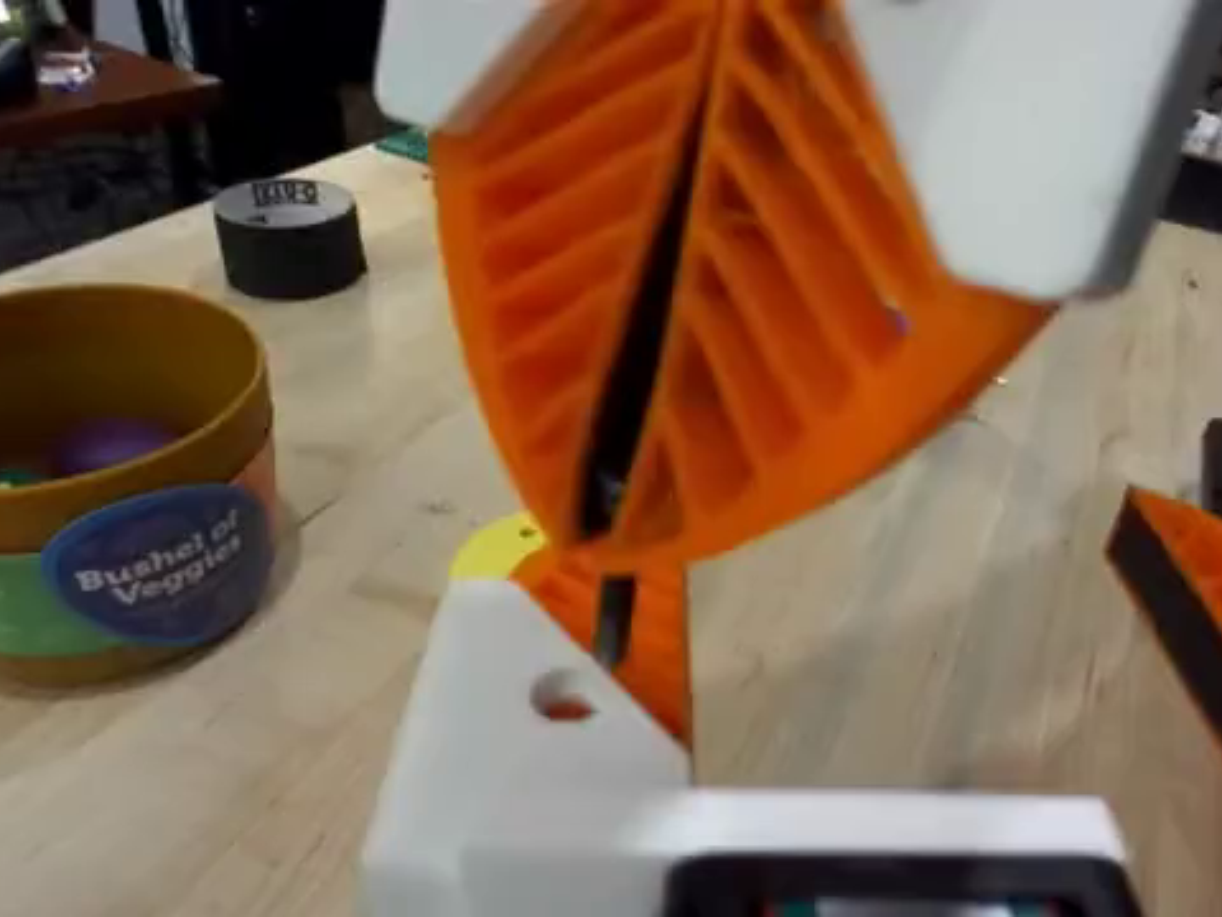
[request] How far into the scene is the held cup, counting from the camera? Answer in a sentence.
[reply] I'd need a view that shows the held cup, and this one doesn't.
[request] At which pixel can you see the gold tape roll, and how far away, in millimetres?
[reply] I can't tell, because I don't see any gold tape roll.
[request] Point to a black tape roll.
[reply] x=294, y=235
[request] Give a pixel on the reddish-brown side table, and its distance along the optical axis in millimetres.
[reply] x=72, y=108, 1197 millimeters
